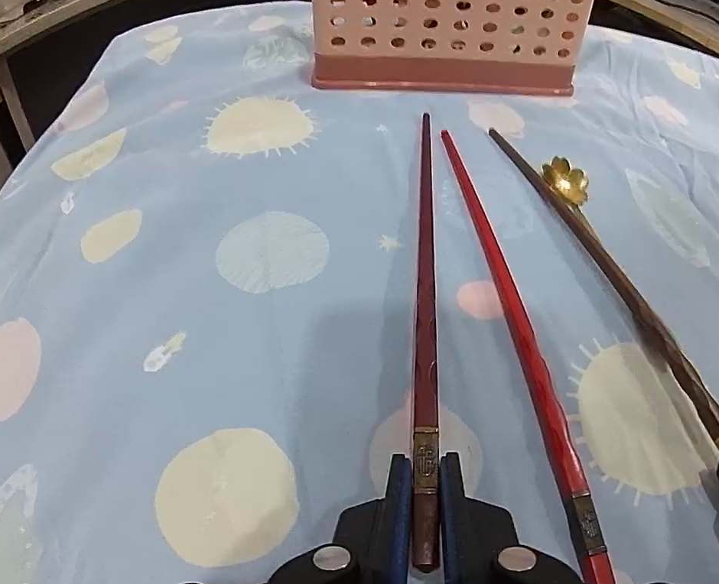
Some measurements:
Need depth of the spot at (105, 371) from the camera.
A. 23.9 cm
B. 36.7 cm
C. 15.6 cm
C.
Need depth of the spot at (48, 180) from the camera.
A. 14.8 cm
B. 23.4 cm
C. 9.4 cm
B.
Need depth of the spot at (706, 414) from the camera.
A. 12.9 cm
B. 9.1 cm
A.
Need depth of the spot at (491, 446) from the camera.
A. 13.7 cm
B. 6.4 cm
A.
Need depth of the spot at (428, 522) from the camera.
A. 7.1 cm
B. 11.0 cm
B.
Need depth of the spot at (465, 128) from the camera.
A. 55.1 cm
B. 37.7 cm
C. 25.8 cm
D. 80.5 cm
C.
